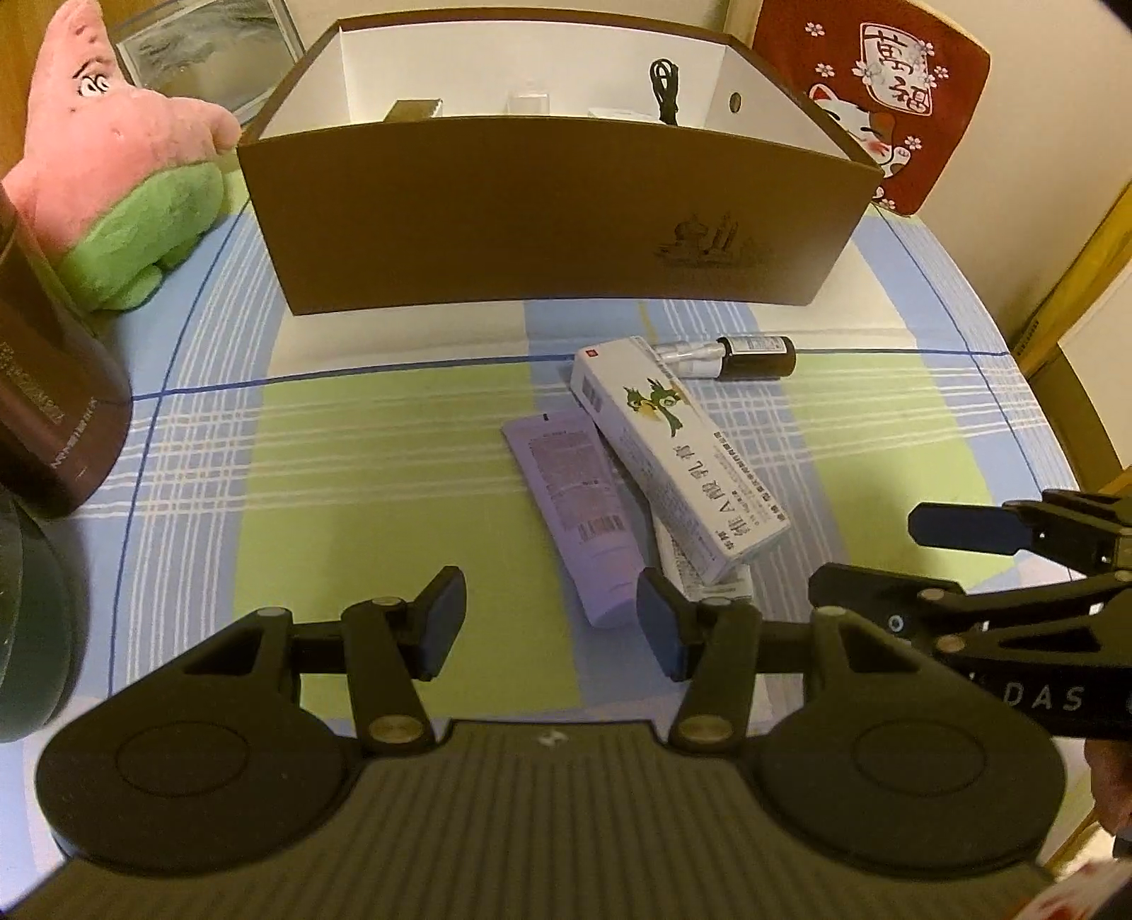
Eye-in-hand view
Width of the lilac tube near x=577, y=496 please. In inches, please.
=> My estimate is 1.3 in.
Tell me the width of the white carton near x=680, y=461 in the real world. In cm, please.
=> That'd be about 4.5 cm.
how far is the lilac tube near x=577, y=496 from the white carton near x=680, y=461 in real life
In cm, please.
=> approx 4.6 cm
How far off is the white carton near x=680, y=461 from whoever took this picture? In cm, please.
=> Estimated at 21.7 cm.
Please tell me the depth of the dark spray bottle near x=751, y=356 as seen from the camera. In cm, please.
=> Estimated at 27.1 cm.
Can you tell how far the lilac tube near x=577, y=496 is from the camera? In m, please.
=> 0.223 m from the camera.
